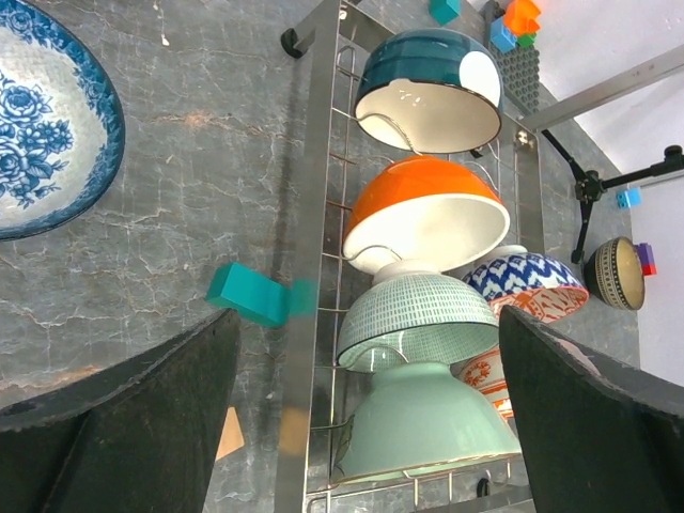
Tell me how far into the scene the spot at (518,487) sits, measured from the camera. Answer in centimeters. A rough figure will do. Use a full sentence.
Along the camera's viewing axis, the spot at (518,487) is 48 cm out.
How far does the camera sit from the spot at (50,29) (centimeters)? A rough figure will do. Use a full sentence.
Along the camera's viewing axis, the spot at (50,29) is 23 cm out.
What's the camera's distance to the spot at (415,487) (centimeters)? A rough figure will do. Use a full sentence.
The spot at (415,487) sits 39 cm from the camera.
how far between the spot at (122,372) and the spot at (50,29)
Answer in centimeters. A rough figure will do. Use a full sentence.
A straight line from the spot at (122,372) to the spot at (50,29) would be 21 cm long.
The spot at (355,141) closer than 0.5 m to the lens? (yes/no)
yes
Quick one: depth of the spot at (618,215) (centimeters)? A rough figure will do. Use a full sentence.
From the viewpoint of this photo, the spot at (618,215) is 84 cm away.
